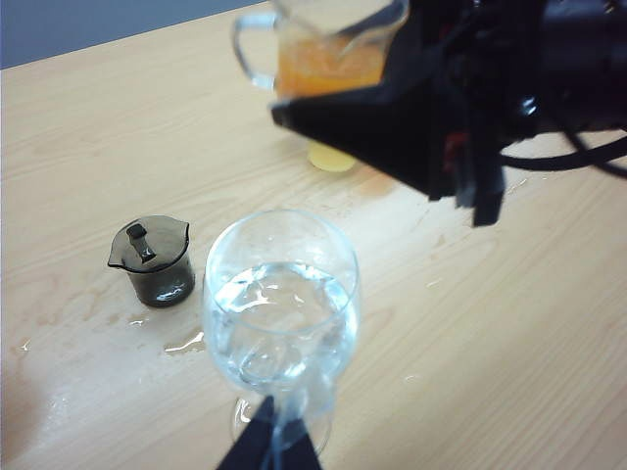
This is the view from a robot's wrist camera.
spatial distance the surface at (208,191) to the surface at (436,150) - 352 millimeters
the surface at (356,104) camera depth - 186 millimeters
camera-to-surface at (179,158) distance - 514 millimeters
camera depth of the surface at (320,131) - 202 millimeters
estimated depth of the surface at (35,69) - 603 millimeters
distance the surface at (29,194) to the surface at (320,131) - 398 millimeters
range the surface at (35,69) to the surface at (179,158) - 277 millimeters
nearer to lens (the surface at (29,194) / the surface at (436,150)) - the surface at (436,150)
